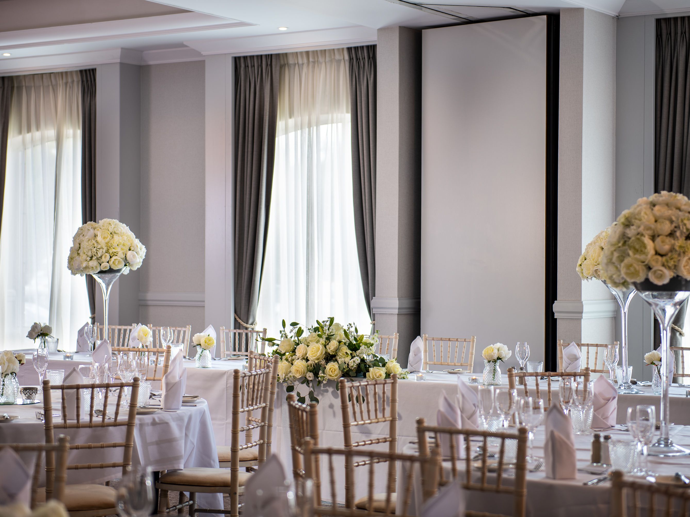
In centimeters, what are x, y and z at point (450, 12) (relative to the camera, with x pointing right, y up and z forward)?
(86, 201, 636)

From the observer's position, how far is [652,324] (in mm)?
6466

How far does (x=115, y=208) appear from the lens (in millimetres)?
8284

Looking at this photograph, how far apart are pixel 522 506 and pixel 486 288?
14.1 ft

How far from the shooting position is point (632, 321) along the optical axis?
6552 millimetres

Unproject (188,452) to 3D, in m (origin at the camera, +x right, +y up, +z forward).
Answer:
(-0.79, -0.98, 3.92)

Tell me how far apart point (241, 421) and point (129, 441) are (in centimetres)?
150

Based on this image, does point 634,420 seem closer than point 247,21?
Yes

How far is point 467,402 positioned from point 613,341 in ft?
11.7

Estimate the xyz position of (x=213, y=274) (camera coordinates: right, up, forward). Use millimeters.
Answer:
(-1342, -165, 7955)

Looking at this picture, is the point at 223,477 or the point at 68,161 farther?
the point at 68,161

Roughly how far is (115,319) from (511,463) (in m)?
6.35

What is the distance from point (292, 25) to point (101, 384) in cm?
476

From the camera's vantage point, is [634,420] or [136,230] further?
[136,230]

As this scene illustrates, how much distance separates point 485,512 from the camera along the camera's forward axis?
2539 mm

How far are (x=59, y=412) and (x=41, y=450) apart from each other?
1692 millimetres

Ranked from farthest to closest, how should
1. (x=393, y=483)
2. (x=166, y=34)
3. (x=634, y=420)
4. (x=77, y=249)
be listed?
1. (x=166, y=34)
2. (x=77, y=249)
3. (x=393, y=483)
4. (x=634, y=420)

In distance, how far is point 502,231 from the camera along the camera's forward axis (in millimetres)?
6432

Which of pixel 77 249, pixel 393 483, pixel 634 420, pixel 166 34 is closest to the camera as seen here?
pixel 634 420

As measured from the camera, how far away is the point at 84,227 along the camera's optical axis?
6.05 m

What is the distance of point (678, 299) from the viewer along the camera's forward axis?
297 cm

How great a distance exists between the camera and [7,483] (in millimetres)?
1989

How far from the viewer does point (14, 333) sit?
8.97 metres
